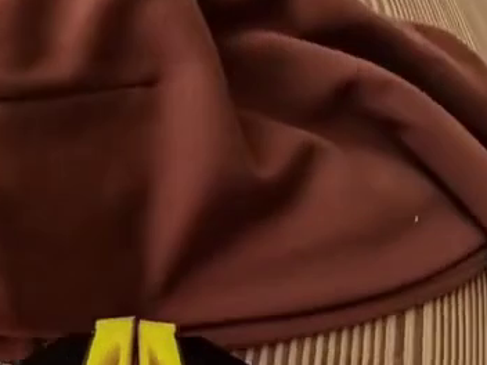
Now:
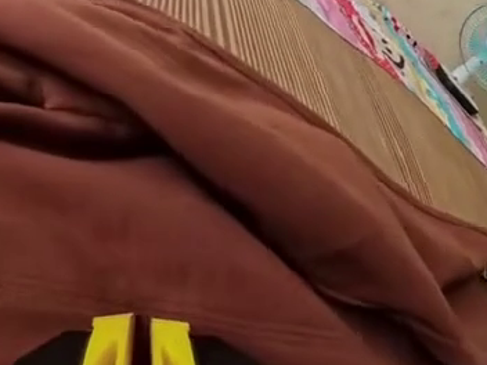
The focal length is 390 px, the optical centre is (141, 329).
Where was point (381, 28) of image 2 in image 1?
out of view
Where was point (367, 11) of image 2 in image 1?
out of view
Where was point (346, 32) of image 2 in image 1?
out of view
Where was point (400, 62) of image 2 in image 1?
out of view
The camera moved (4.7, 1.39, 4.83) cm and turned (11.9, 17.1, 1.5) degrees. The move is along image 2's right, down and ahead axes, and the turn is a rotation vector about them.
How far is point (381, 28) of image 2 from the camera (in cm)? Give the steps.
Same point in image 1: out of view, so can't triangulate
Depth by eye ~ 95.8 cm
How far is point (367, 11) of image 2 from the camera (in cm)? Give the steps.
Same point in image 1: out of view, so can't triangulate
Depth by eye ~ 98.0 cm
